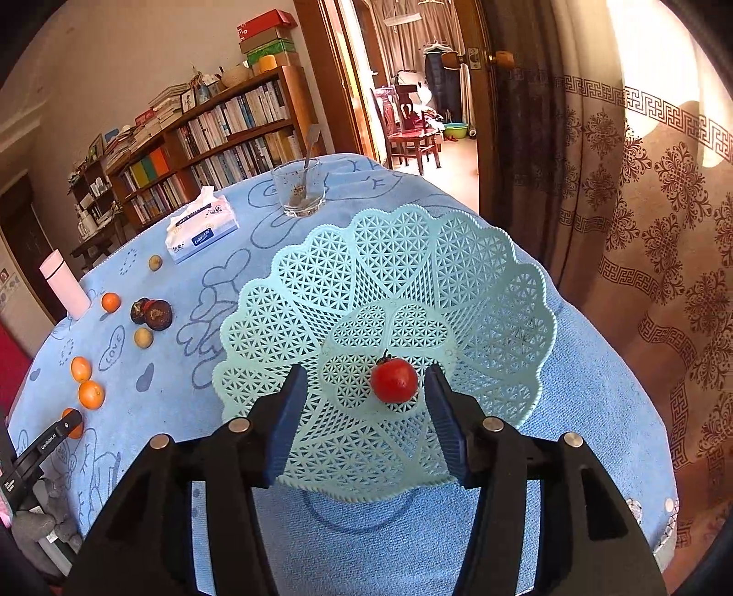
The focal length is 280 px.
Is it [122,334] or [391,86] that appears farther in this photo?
[391,86]

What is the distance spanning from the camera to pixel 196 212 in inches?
15.60

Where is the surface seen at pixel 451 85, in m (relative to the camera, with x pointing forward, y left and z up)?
(3.193, -1.326, 3.247)

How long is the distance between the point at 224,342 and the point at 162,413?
119 millimetres

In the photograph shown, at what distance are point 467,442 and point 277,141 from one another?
1410mm

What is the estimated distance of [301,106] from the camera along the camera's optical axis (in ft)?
3.34

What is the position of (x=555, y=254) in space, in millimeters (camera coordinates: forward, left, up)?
(750, -624, 150)

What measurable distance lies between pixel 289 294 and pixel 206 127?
4.860 feet

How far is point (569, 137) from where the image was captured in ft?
1.63

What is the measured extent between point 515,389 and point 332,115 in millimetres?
1449

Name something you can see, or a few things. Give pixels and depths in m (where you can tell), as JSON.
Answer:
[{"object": "mint lattice basket", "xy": [481, 275], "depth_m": 0.192}, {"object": "spoon", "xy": [300, 190], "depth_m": 0.371}, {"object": "curtain", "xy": [642, 206]}, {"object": "red tomato", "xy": [394, 381], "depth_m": 0.156}]

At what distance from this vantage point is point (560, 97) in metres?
0.52

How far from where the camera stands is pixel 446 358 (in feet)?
0.61

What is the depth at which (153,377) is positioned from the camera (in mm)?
232

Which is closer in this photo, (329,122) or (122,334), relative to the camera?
(122,334)

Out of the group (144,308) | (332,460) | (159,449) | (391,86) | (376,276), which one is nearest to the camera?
(159,449)

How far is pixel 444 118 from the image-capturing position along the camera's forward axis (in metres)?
3.58

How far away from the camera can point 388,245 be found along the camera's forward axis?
23.9 centimetres
